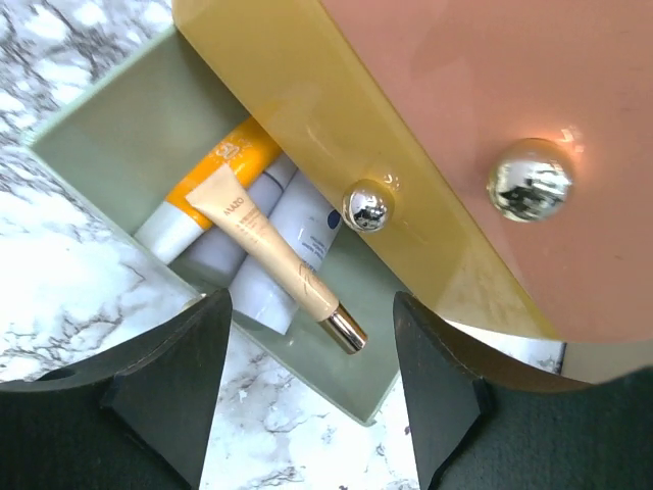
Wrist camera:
**Question:** Which of the image's two halves, left or right, should you print if you want the cream tube out of the print?
**Answer:** Right

**Question:** From which side should air be blown at the cream tube to move it toward the photo's middle, right or left?
**Answer:** Left

